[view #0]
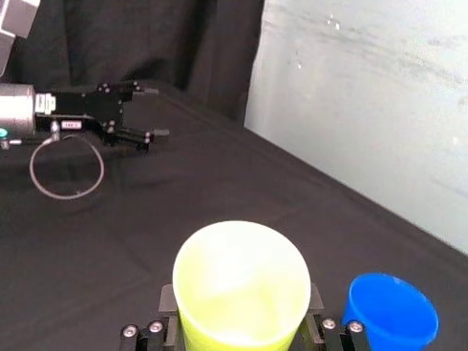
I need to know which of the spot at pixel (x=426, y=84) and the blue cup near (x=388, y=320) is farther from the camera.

the spot at pixel (x=426, y=84)

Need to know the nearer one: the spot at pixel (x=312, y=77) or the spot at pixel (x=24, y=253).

the spot at pixel (x=24, y=253)

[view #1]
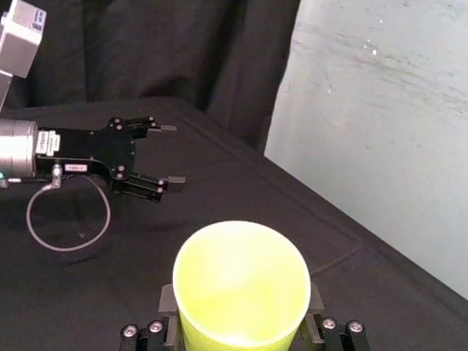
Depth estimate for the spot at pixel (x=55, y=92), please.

77.5 centimeters

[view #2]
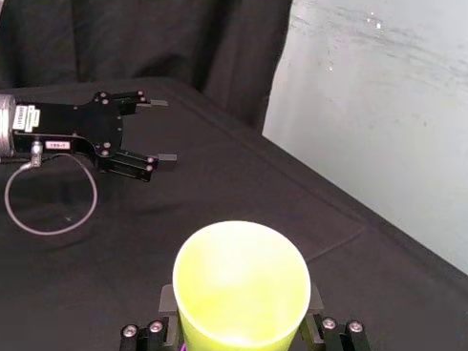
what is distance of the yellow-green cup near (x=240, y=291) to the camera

18.5 centimeters

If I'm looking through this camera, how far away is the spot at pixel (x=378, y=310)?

37.3 centimeters

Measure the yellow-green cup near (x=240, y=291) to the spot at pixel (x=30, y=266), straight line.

26.2 centimeters

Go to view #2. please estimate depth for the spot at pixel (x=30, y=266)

35.1 centimeters

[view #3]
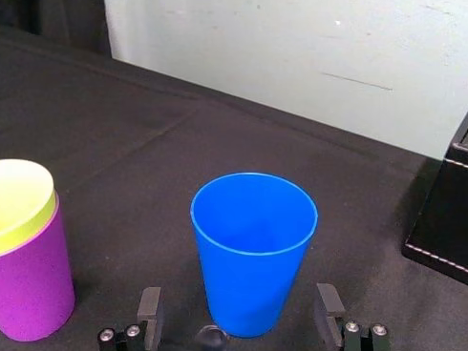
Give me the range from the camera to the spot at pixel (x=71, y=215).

30.0 centimeters

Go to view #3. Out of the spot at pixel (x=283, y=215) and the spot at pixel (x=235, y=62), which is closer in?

the spot at pixel (x=283, y=215)

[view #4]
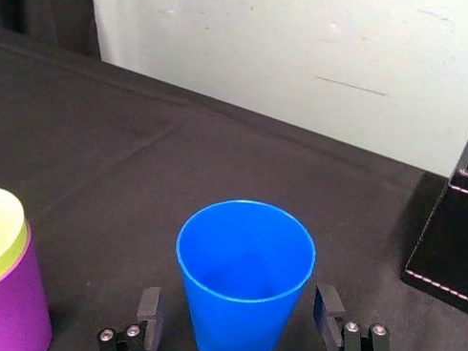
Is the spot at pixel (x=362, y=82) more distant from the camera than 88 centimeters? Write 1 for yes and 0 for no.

0

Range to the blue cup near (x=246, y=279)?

22.7 centimeters

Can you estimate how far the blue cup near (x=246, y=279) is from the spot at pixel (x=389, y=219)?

15.0 centimeters

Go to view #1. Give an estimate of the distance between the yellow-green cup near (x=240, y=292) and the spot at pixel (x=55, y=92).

74.0 centimeters

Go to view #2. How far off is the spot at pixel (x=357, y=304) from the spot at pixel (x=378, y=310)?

2.0 centimeters

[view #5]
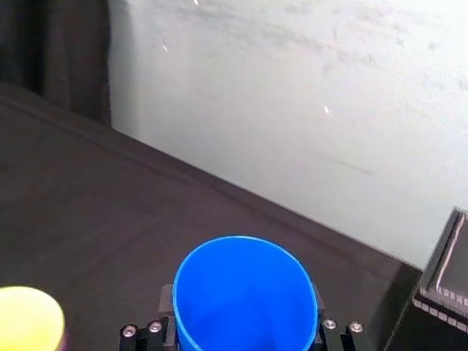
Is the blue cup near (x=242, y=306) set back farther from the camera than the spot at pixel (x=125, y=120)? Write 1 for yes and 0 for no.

0

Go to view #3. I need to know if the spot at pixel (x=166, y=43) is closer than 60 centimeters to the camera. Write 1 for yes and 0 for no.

0

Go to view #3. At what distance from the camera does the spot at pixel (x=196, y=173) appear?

35.0 centimeters

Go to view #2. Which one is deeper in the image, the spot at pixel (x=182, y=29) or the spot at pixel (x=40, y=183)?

the spot at pixel (x=182, y=29)

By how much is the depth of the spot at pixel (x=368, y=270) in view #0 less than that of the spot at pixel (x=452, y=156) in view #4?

16.4 centimeters

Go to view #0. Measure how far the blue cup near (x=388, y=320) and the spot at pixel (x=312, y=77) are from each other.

70.2 centimeters

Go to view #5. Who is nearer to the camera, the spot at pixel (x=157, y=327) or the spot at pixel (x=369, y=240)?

the spot at pixel (x=157, y=327)

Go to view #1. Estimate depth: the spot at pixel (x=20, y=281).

37.1 centimeters

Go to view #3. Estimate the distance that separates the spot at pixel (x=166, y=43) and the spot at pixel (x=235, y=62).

19.7 centimeters

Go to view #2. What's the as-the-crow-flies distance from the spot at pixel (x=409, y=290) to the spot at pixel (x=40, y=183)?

44.5 centimeters

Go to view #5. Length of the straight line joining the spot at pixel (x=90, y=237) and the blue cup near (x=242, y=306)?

25.8 centimeters

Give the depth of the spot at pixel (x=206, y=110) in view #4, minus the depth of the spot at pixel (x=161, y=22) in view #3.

-40.3 centimeters

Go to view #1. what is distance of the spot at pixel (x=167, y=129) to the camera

43.5 centimeters

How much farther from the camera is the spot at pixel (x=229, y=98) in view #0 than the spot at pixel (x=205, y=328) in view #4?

78.5 centimeters

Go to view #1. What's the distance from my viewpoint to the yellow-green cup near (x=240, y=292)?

18.5 centimeters

